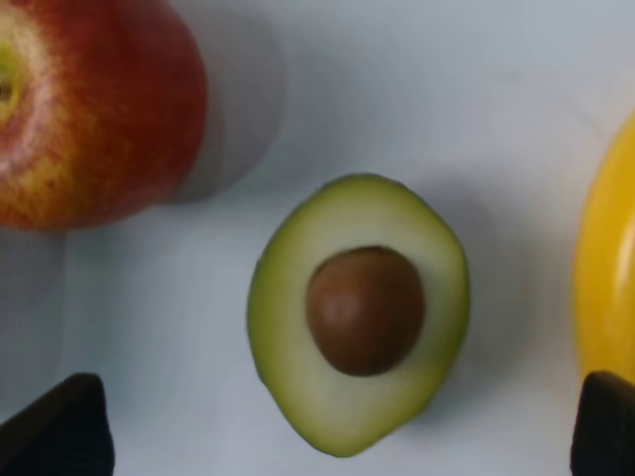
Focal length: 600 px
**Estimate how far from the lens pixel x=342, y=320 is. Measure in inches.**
6.4in

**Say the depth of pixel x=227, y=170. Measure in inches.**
8.7in

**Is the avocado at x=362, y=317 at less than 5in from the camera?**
Nope

